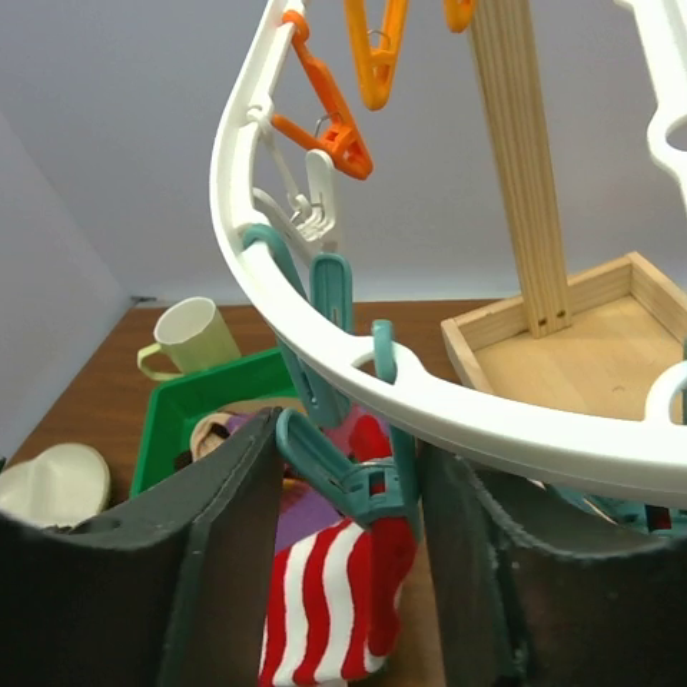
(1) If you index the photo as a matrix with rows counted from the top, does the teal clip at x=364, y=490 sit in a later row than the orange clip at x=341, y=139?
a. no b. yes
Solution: b
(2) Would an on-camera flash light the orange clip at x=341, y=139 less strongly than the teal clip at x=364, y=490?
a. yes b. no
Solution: a
